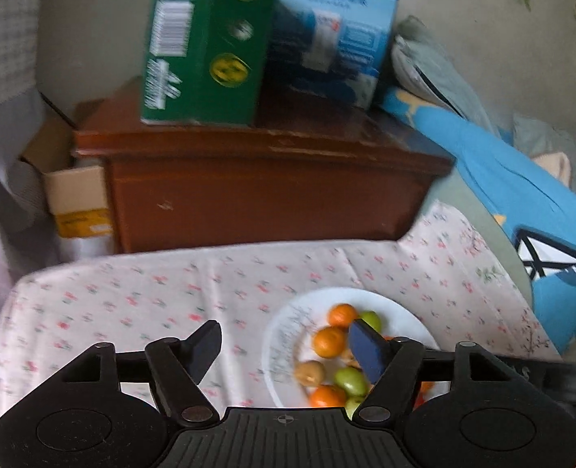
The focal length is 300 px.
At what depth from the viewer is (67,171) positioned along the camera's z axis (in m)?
0.377

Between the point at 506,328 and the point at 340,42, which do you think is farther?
the point at 340,42

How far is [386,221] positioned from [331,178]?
0.140 metres

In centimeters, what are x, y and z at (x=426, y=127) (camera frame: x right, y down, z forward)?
(23.4, -18.5, 45.8)

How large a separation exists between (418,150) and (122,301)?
414 mm

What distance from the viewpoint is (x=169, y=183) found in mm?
316

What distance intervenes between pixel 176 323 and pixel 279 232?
0.610ft

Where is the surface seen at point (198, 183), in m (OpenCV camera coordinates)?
(-0.100, -0.058, 0.327)

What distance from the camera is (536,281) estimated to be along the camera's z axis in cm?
27.3

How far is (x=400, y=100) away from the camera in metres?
0.518

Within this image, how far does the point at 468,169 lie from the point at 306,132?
0.246m

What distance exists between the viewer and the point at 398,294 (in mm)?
395

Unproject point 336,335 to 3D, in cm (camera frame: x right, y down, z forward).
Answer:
(4.8, 9.9, 28.4)

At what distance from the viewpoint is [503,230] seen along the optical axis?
325 mm

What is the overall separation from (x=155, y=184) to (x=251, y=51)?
0.173 metres

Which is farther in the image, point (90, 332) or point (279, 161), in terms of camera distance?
point (279, 161)

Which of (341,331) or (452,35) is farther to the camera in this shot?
(452,35)

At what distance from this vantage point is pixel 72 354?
0.753 ft

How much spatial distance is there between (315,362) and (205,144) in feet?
0.775

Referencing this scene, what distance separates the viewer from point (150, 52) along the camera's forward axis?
222 mm

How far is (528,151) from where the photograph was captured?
729 millimetres

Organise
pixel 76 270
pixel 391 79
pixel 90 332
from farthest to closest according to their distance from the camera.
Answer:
pixel 391 79, pixel 76 270, pixel 90 332

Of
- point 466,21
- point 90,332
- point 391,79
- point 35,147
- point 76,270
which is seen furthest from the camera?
point 466,21
